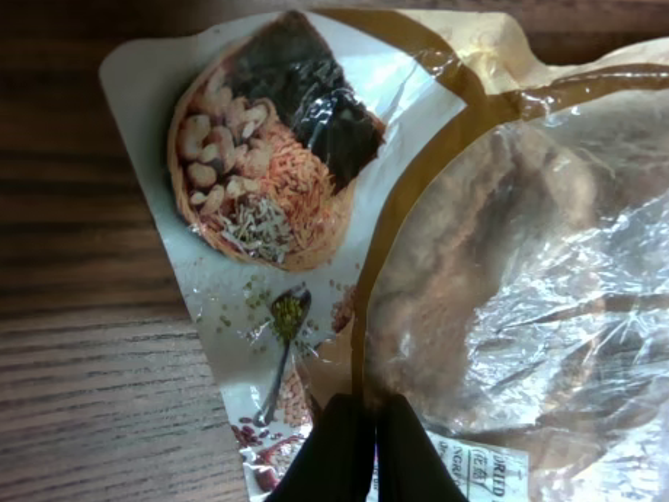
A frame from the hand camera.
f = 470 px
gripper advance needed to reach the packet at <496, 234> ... 3.0 centimeters.
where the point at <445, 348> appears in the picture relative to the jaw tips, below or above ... Above.
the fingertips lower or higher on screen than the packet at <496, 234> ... Lower.
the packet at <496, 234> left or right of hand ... Right.
